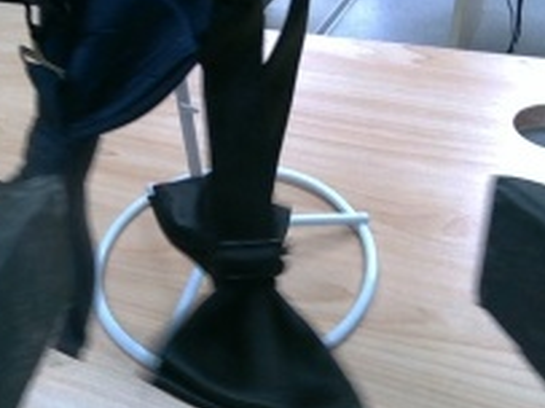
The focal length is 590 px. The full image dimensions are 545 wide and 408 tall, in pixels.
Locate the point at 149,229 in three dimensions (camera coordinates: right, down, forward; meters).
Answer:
(-0.065, 0.013, 0.304)

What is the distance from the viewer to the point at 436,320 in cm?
25.4

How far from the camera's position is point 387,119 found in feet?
1.21

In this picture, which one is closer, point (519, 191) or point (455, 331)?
point (519, 191)

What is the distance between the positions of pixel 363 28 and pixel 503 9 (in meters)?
0.49

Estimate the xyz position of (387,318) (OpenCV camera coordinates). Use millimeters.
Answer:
(49, 49, 256)

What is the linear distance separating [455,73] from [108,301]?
0.28 meters

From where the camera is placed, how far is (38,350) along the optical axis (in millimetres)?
80

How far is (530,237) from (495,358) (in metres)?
0.17

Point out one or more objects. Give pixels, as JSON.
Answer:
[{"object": "black bow tie", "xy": [251, 355]}]

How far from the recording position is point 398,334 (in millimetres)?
250

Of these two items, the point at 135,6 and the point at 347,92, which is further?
the point at 347,92

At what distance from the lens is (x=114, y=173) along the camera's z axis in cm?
34.2

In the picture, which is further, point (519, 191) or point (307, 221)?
point (307, 221)

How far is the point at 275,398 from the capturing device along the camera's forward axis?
8.43 inches

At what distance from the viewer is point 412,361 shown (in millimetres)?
240

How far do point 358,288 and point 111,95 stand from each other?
0.16 metres

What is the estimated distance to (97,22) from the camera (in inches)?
5.40
